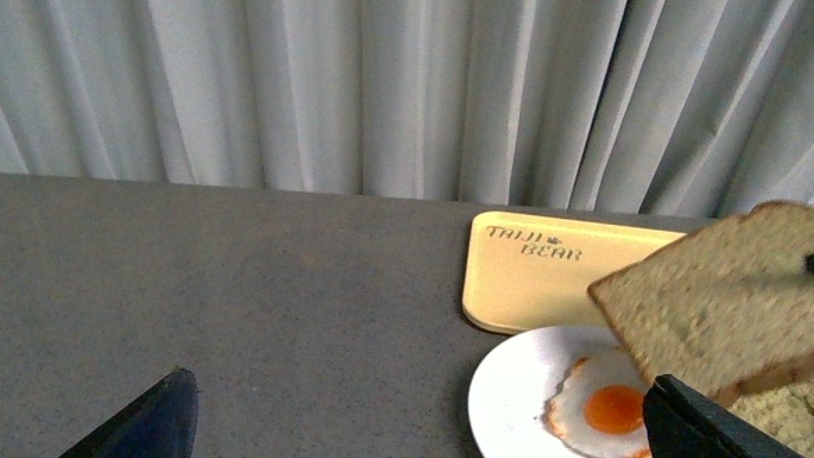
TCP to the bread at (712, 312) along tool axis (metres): 0.198
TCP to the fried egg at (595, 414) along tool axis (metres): 0.209
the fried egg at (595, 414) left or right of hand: right
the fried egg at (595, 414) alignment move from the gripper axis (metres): right 0.152 and down 0.212
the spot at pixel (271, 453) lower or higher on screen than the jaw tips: lower
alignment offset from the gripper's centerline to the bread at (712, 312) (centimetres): right 20.0 and down 11.8
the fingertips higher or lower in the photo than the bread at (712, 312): lower
